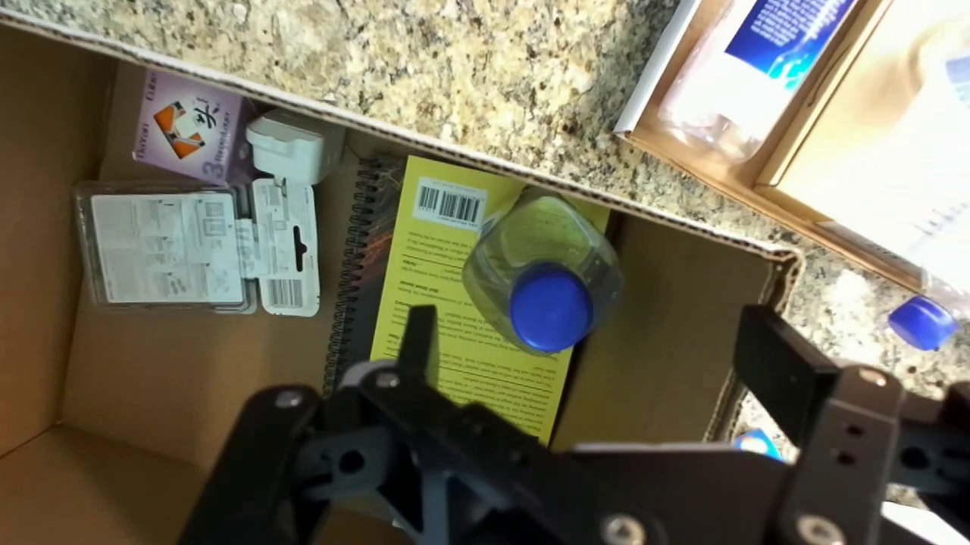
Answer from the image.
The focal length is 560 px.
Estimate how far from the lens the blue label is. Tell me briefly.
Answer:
The blue label has a depth from the camera of 12.6 inches.
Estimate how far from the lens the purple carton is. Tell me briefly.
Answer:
The purple carton has a depth from the camera of 13.6 inches.
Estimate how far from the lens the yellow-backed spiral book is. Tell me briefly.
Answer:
The yellow-backed spiral book has a depth from the camera of 15.1 inches.
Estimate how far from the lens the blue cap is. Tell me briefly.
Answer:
The blue cap has a depth from the camera of 7.7 inches.
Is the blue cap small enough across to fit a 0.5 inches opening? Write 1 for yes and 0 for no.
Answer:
0
